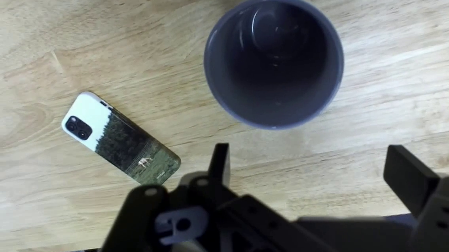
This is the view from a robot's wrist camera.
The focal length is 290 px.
### In a left-right mirrored copy of this photo, which side shows the phone, left or right?
right

### In a frame centered on the phone with image x pointing right, is the x coordinate of the mug positive or negative?
positive

### If a printer prints this photo starting from its bottom edge, which of the phone or the mug gets printed first?
the phone

